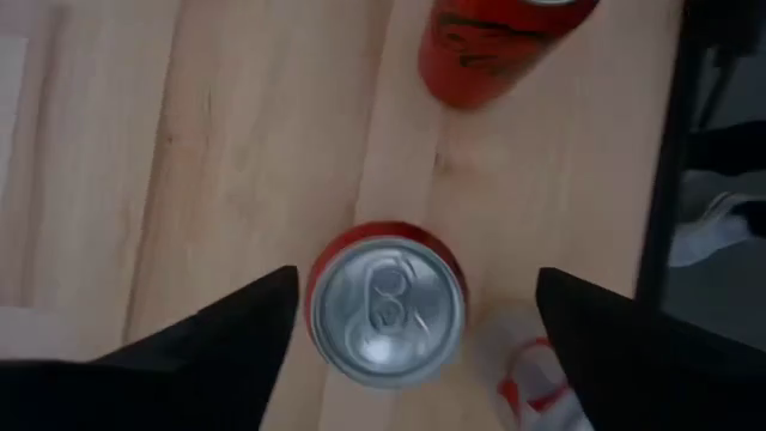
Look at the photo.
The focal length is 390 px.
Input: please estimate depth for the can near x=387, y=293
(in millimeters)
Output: 138
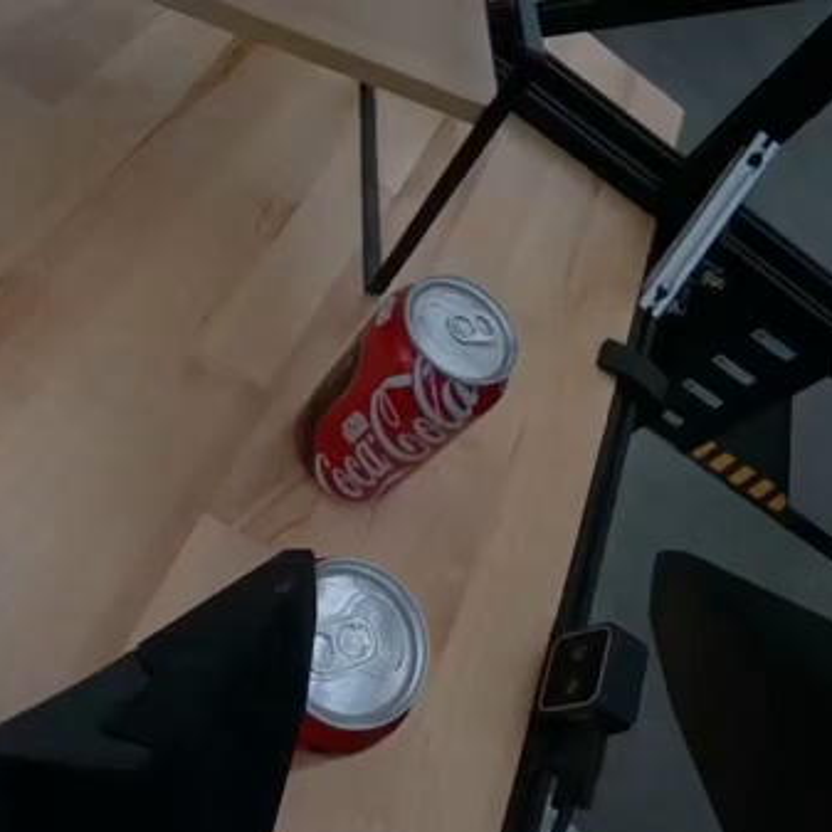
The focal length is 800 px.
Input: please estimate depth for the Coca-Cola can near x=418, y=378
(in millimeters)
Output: 323
